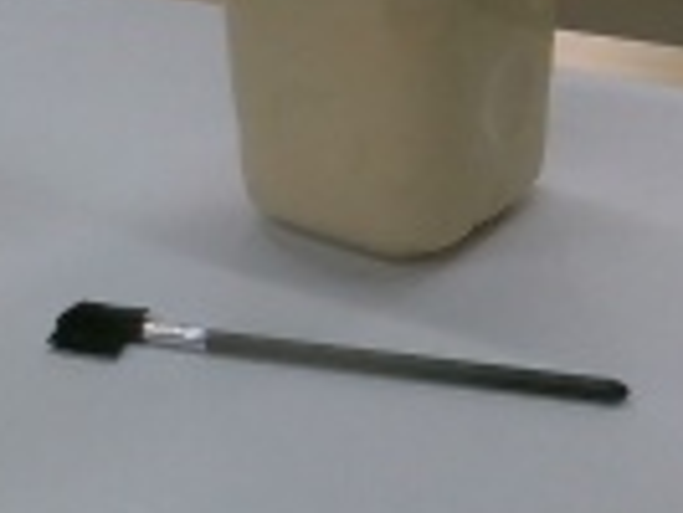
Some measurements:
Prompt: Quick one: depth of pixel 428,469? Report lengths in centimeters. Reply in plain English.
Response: The depth at pixel 428,469 is 27 cm.

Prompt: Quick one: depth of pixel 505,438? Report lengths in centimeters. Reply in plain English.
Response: The depth at pixel 505,438 is 28 cm.

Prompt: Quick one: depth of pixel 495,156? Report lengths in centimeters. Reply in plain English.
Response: The depth at pixel 495,156 is 35 cm.

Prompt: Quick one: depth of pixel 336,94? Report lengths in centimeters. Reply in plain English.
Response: The depth at pixel 336,94 is 33 cm.

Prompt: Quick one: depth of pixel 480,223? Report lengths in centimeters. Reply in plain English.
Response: The depth at pixel 480,223 is 37 cm.

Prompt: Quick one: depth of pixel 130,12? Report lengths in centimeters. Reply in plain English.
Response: The depth at pixel 130,12 is 60 cm.

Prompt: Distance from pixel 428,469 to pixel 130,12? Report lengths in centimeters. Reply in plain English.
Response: The real-world distance between pixel 130,12 and pixel 428,469 is approximately 40 cm.

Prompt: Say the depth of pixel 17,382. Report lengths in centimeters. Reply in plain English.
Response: The range from the camera to pixel 17,382 is 31 cm.

